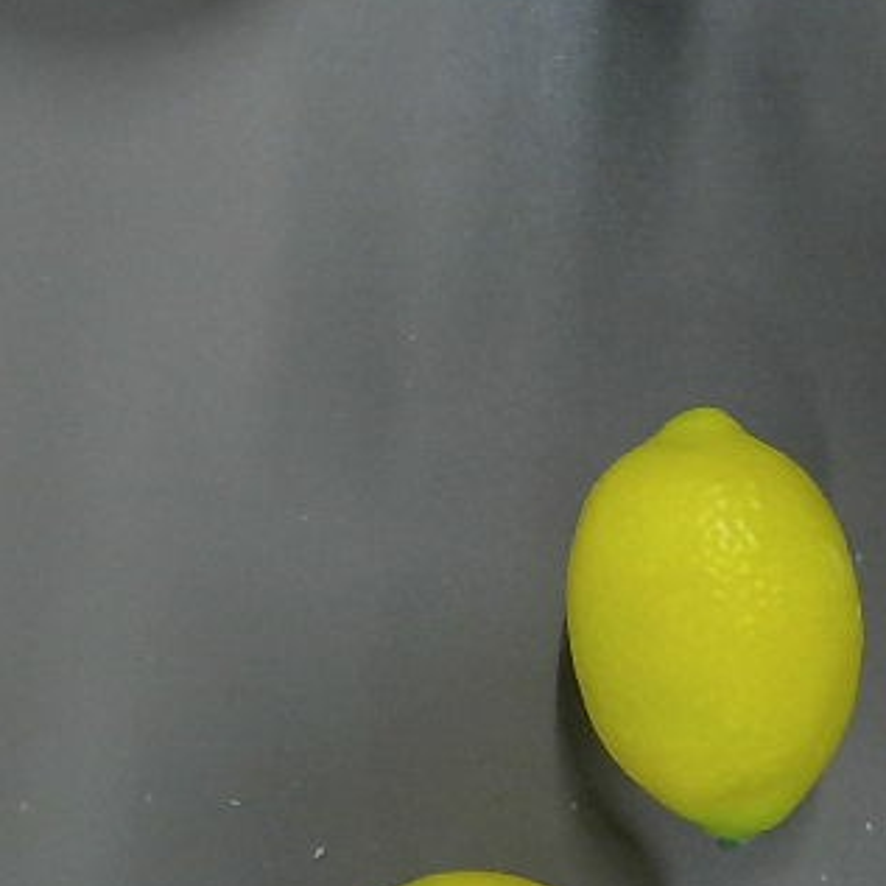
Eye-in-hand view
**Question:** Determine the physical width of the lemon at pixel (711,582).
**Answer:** roughly 2.9 inches

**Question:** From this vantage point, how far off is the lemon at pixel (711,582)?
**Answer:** It's roughly 10.4 inches from the lens.

